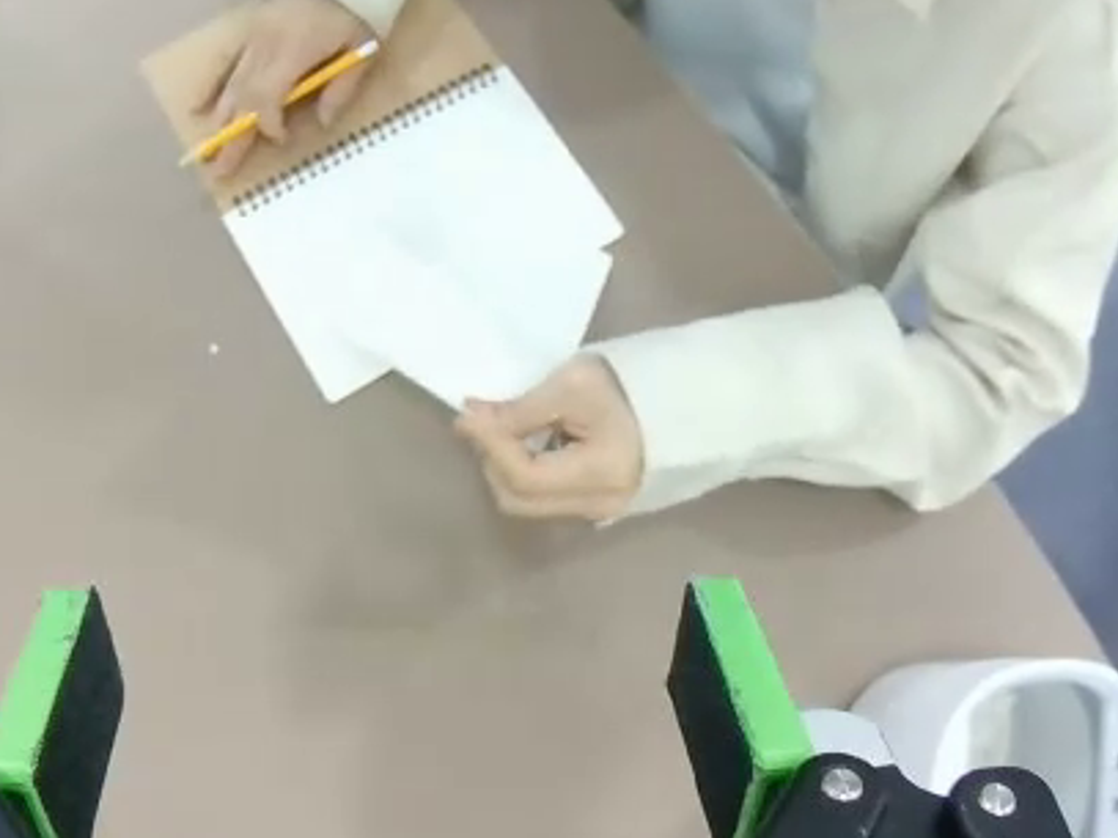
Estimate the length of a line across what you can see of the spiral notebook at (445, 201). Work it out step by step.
Physical size ≈ 20.9 cm
Endpoints: (284, 325), (548, 123)
Apparent size = sqrt((548 - 284)^2 + (325 - 123)^2) = 332 px
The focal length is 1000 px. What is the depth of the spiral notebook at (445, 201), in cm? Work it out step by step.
Distance from the camera = focal length * physical size / apparent size = 1000 * 20.9 / 332 = 63.0 cm
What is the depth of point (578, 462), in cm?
45.5
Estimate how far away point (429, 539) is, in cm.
55.4
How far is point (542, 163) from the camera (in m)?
0.613
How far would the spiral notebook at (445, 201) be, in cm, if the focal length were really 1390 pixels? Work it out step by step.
Distance from the camera = focal length * physical size / apparent size = 1390 * 20.9 / 332 = 87.5 cm
